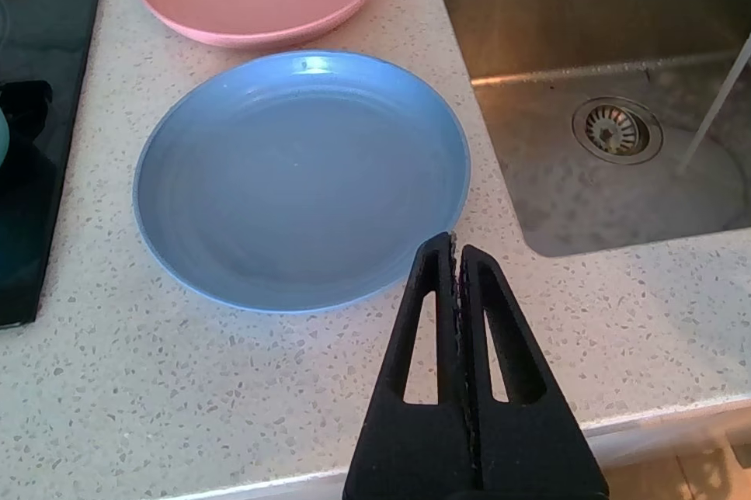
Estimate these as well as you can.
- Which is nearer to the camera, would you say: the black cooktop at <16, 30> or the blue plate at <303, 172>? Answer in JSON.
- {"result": "blue plate"}
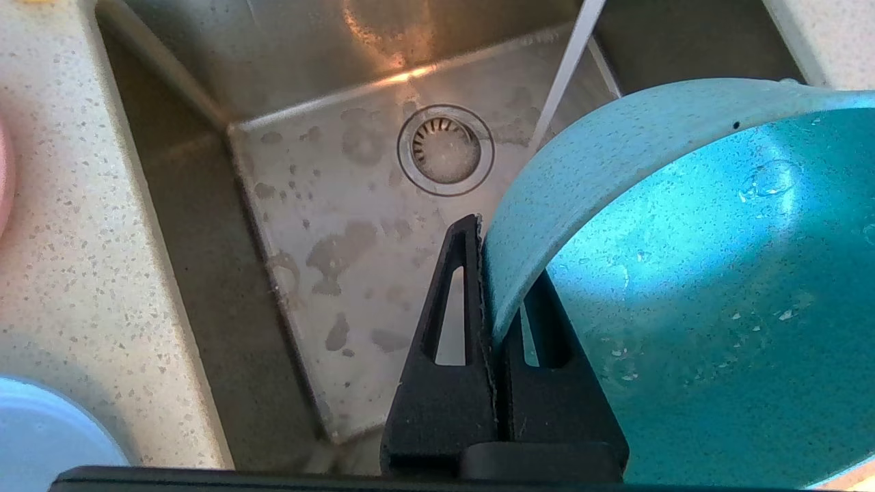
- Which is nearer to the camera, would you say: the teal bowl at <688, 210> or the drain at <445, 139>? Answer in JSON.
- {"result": "teal bowl"}
